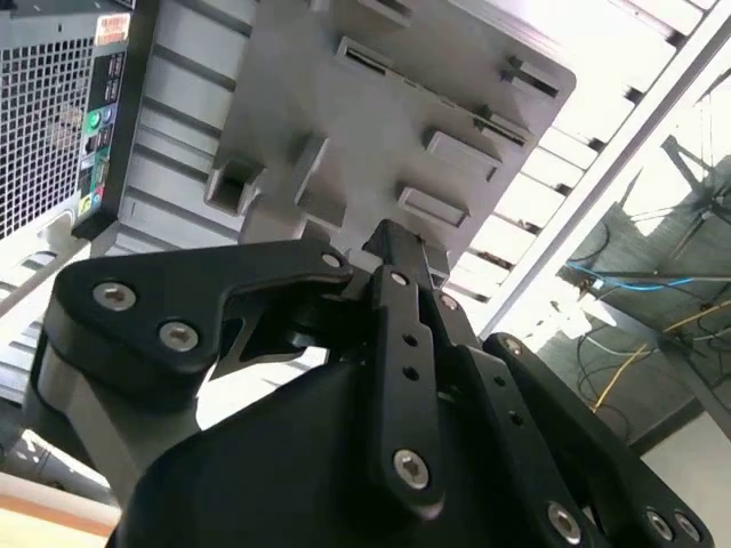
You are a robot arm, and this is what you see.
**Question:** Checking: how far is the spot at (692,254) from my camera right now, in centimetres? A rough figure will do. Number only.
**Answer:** 127

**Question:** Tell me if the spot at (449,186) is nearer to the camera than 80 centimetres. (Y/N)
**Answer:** Y

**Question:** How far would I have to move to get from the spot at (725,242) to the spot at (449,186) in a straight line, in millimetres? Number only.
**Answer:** 1296

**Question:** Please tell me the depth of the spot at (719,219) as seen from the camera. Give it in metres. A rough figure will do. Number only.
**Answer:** 1.21

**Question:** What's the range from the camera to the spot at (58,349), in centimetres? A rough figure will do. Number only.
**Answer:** 7

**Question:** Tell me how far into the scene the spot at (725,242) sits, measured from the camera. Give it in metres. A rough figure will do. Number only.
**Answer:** 1.25

